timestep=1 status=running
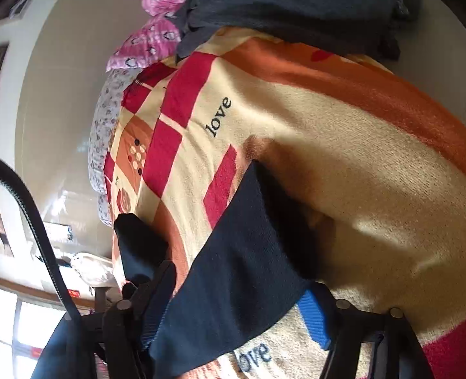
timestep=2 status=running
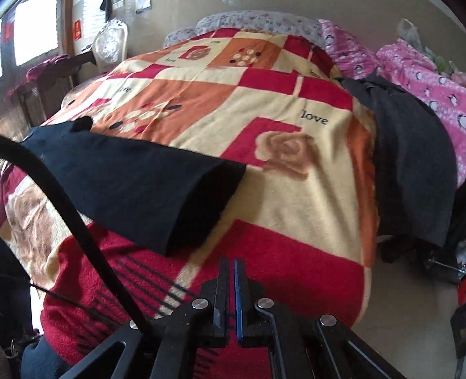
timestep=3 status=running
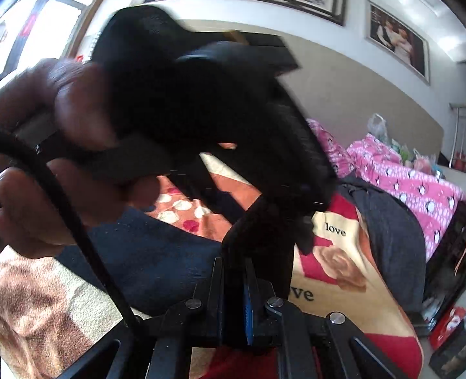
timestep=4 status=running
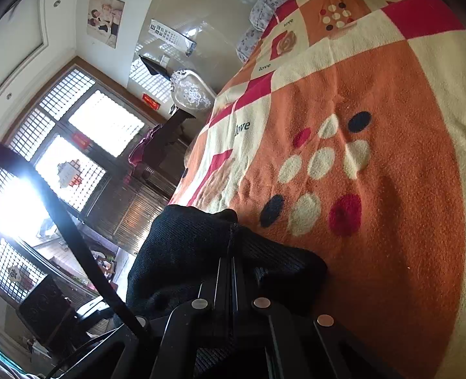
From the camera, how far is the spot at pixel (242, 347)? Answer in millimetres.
60 mm.
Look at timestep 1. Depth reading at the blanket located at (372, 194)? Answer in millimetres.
83 mm.
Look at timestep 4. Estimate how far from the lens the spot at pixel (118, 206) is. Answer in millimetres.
2223 mm.
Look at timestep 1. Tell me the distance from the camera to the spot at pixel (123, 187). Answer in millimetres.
822 mm.
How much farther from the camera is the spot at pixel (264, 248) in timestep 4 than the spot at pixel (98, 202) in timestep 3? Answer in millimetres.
61 mm.
